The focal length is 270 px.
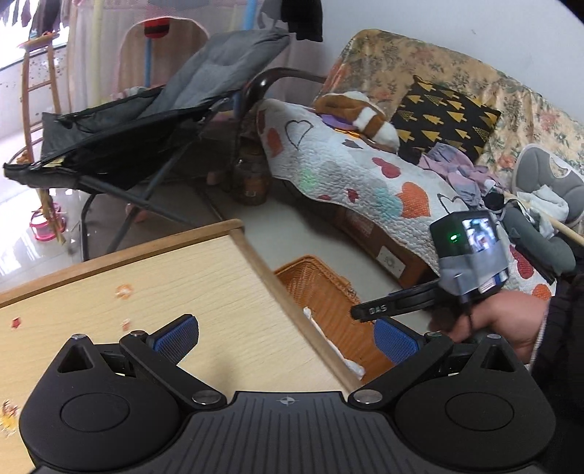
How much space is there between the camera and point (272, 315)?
10.52 inches

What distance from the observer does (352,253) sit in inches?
47.18

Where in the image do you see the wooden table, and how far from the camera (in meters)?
[146,292], 0.256 meters

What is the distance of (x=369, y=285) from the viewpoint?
107.5 cm

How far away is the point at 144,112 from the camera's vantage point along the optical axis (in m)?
0.931

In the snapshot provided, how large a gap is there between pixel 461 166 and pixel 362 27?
113.6cm

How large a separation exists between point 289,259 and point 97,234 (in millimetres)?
860

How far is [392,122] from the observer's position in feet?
3.514

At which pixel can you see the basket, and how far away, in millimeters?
(320, 292), 818 millimeters

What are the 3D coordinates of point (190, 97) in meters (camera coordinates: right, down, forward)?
(-0.384, -0.578, 0.876)

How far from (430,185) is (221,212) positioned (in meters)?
0.900

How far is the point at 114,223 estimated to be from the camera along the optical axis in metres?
1.045

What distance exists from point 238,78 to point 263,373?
75.7 centimetres

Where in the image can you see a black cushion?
(445, 117)

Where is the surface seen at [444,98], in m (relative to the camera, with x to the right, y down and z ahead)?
(0.661, -0.648, 0.908)

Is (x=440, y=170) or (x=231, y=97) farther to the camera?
(x=440, y=170)

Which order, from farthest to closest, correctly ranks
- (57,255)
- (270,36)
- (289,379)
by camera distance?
(57,255) → (270,36) → (289,379)

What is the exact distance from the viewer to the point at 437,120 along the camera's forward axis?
936 millimetres

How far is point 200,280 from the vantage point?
0.284 m

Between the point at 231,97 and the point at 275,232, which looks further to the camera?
the point at 275,232
